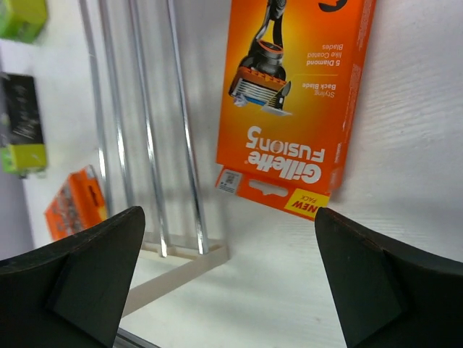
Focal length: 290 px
Q1. from the fingertips, is the shelf bar at (x=155, y=173) under 400 mm away
Write 1 for yes and 0 for no.
A1. 1

Q2. How far ahead of your fingertips is the orange box at (x=290, y=97), counting only the way the gripper faces (millimetres)?
A2. Roughly 84 mm ahead of the tips.

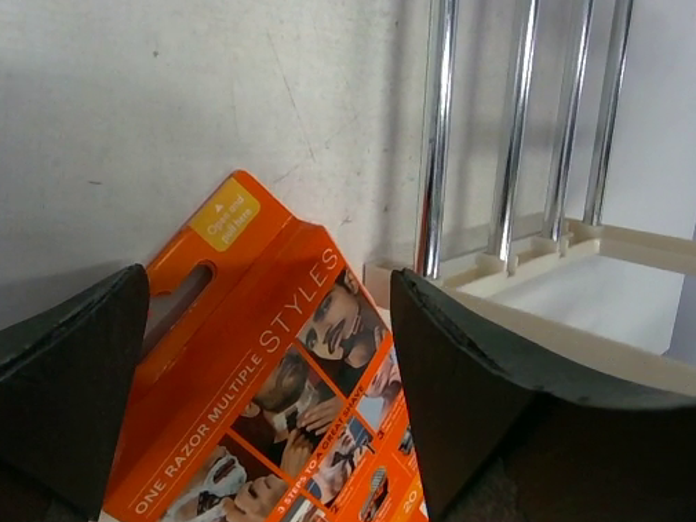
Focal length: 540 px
Q3. from the fingertips, is the orange box at (x=268, y=426) under 20 mm away
Write 1 for yes and 0 for no.
A3. 0

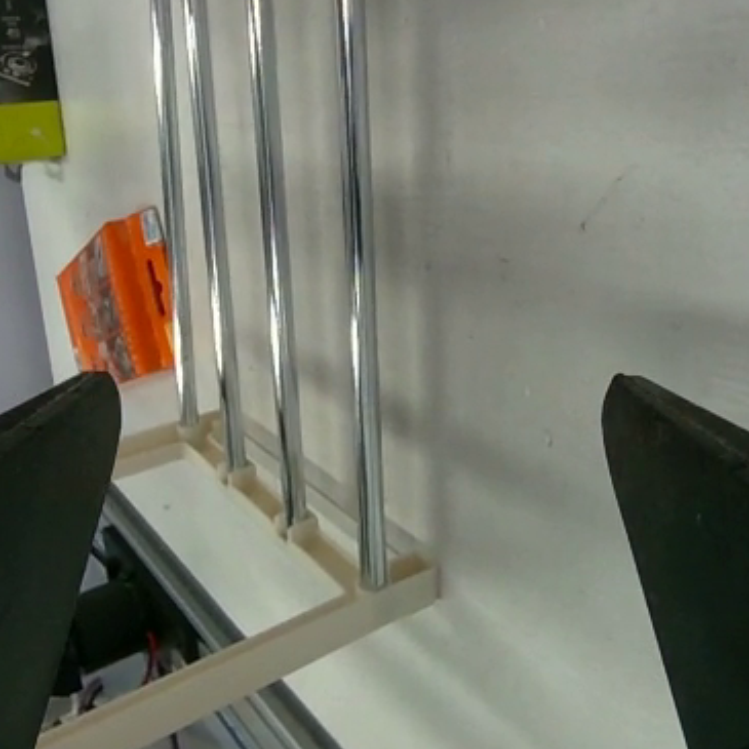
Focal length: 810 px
Q4. from the fingertips, is the orange box at (x=115, y=298) under 610 mm away
Write 1 for yes and 0 for no.
A4. 1

